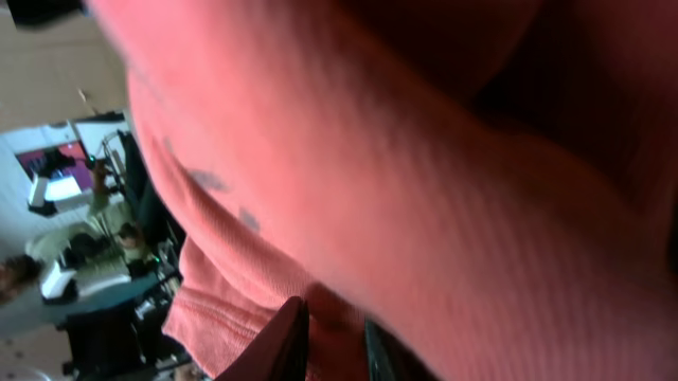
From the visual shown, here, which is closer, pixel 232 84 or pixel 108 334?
pixel 232 84

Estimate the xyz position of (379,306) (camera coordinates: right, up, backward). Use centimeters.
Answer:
(0.9, -2.4, -6.9)

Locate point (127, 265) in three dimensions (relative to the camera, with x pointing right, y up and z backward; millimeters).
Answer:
(-1072, -392, -1755)

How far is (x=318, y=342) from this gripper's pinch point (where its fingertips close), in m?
0.009

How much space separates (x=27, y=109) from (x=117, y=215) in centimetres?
152.6

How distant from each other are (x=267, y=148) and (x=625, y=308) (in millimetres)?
64

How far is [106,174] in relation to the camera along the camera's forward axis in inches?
95.76

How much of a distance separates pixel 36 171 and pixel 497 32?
341.1 centimetres

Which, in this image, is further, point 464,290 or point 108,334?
point 108,334

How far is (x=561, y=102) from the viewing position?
2.51 inches

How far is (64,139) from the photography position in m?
2.672

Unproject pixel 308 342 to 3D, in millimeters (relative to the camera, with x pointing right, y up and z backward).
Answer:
(-7, -39, -87)

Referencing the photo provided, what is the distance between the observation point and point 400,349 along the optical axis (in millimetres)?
65

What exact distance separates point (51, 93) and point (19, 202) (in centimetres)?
254.9

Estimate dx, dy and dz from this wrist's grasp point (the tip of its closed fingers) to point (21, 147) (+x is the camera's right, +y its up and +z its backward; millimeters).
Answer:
(-2350, 344, -2449)

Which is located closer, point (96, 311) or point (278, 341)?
point (278, 341)

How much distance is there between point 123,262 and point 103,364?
1.637 meters

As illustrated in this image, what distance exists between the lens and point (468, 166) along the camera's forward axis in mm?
55

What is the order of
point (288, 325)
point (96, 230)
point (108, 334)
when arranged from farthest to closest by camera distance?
point (96, 230)
point (108, 334)
point (288, 325)

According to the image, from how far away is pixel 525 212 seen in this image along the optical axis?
5.5 centimetres

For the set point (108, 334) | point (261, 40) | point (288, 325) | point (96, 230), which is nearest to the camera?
point (261, 40)

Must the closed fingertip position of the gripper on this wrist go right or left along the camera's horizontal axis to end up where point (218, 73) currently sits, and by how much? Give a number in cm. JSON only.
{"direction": "left", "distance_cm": 1.9}

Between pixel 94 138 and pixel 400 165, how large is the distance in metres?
3.191

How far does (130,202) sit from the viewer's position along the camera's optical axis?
2.131 meters

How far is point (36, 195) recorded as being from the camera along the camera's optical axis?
2.517 m

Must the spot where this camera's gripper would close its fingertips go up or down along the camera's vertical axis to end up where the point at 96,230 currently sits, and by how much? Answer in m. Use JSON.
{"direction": "down", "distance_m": 0.198}

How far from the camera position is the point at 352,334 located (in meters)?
0.096
